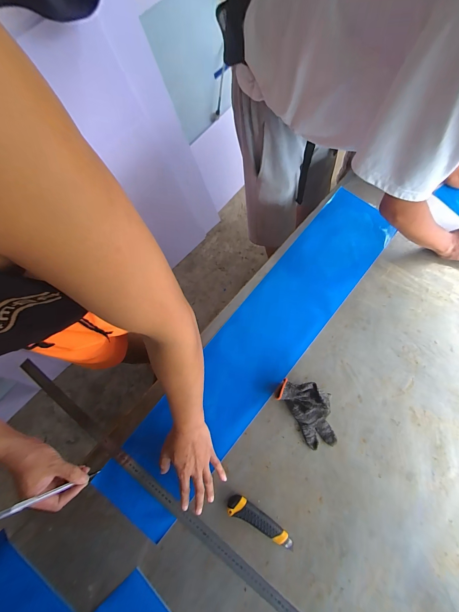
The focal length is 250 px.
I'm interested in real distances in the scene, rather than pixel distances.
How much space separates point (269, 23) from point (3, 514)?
36.05 inches

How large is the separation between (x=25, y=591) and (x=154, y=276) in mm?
762

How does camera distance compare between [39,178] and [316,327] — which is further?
[316,327]

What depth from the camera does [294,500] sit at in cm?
49.1

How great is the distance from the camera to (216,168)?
149.4 cm

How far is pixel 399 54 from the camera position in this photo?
1.193 ft

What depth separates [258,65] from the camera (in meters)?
0.57

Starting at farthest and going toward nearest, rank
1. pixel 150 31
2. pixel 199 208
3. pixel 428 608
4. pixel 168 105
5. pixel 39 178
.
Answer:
pixel 199 208 > pixel 168 105 > pixel 150 31 > pixel 428 608 > pixel 39 178

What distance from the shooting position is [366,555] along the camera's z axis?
0.43 meters

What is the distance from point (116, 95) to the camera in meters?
1.02

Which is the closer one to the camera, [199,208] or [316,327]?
[316,327]

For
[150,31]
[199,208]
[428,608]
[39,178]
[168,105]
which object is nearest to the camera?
[39,178]

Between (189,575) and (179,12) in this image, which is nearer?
(189,575)

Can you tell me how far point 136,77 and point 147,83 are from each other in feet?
0.16

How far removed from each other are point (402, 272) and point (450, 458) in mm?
451

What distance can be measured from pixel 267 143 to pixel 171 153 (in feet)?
2.50

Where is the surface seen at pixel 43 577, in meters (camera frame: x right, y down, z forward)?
(-0.390, 0.581, 0.499)

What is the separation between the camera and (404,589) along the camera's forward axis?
1.345ft

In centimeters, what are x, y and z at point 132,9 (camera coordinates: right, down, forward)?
(-29.1, -90.8, 96.2)

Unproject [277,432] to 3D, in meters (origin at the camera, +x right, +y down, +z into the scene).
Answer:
(0.115, 0.298, 0.541)

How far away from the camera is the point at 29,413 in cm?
131.2

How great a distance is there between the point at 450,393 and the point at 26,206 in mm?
778

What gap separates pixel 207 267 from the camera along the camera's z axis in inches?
60.03
